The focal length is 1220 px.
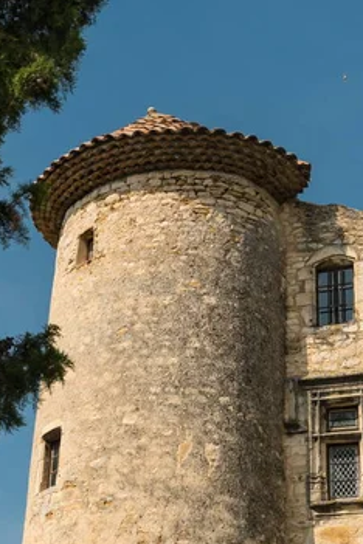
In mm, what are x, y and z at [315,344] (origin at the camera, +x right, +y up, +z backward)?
(1906, -1036, -17243)

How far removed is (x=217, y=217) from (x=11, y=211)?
6.49 meters

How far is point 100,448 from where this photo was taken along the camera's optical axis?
1579 centimetres

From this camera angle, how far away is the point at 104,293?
1707 centimetres

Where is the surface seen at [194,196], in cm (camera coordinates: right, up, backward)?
(19, 109, -1746)

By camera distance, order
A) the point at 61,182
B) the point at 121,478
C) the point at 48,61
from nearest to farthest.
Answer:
the point at 48,61 < the point at 121,478 < the point at 61,182

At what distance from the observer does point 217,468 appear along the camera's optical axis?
50.7ft

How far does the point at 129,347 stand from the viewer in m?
16.3

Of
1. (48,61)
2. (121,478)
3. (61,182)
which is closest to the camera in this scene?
(48,61)

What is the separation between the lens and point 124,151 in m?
17.7

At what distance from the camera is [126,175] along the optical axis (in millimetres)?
17884

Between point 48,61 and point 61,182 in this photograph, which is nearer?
point 48,61

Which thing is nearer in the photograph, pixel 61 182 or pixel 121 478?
pixel 121 478

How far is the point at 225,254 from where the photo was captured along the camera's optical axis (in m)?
17.0

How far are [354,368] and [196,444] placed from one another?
273 cm

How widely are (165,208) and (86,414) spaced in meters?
3.24

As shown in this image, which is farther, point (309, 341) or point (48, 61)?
point (309, 341)

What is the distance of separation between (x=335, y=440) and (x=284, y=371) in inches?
49.1

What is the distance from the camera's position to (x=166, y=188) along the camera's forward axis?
17.6 m

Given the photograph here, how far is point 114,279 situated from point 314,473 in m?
3.85

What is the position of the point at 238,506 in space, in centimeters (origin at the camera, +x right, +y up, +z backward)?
(72, -296, -1536)

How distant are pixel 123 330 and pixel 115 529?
277cm

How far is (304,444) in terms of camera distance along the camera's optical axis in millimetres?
16524
